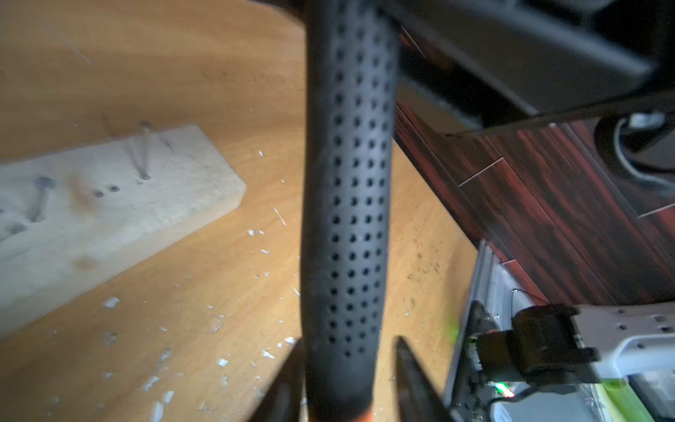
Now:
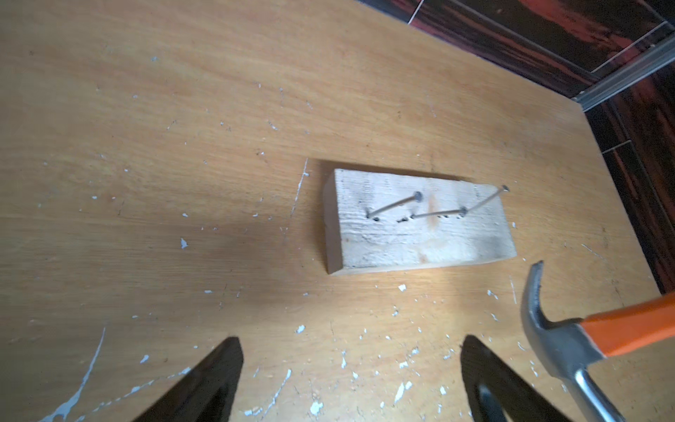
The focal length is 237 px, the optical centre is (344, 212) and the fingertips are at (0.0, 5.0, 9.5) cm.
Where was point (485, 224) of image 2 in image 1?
[190, 172]
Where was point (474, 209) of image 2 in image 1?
[165, 163]
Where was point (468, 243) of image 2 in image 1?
[167, 205]
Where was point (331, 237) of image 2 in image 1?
out of view
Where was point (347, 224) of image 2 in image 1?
out of view
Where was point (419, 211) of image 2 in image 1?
[51, 205]
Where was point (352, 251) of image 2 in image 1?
out of view
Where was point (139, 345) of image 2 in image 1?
out of view
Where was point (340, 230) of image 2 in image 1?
out of view
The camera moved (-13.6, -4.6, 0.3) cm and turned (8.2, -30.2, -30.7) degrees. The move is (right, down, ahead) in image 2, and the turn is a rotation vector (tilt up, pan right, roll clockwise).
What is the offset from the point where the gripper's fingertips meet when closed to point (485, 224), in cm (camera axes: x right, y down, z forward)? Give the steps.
In image 1: (190, 172)
Lens distortion: small
Without the rotation = (190, 172) rotated by (-8.2, 30.2, 30.7) degrees = (355, 178)
Disparity in x = 355 − 485 = -130 px
Pixels from centre = 355 − 344 = 11 px
Depth = (focal length × move right − pixels from centre × move ahead) / disparity = (237 × (-13.6) − 11 × 0.3) / (-130) = (-3223.2 − 3.3) / (-130) = -3226.5 / (-130) = 24.8 cm
Right of the camera ≈ 14.7 cm
Down from the camera ≈ 1.1 cm
Offset = (right, down, depth) − fingertips = (14.7, 1.1, 24.8) − (0.0, 5.0, 9.5) = (14.7, -3.9, 15.3) cm
Between the fingers? no
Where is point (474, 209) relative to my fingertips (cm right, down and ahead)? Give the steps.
In image 1: (165, 163)
Lens distortion: small
Without the rotation = (165, 163) rotated by (-8.2, 30.2, 30.7) degrees = (343, 164)
Disparity in x = 343 − 474 = -131 px
Pixels from centre = 343 − 344 = -1 px
Depth = (focal length × move right − pixels from centre × move ahead) / disparity = (237 × (-13.6) − (-1) × 0.3) / (-131) = (-3223.2 − (-0.3)) / (-131) = -3222.9 / (-131) = 24.6 cm
Right of the camera = (x − centre x) × depth / focal length = (474 − 344) × 24.6 / 237 = 13.5 cm
Down from the camera = (y − centre y) × depth / focal length = (209 − 212) × 24.6 / 237 = -0.3 cm
Offset = (right, down, depth) − fingertips = (13.5, -0.3, 24.6) − (0.0, 5.0, 9.5) = (13.5, -5.3, 15.1) cm
Between the fingers? no
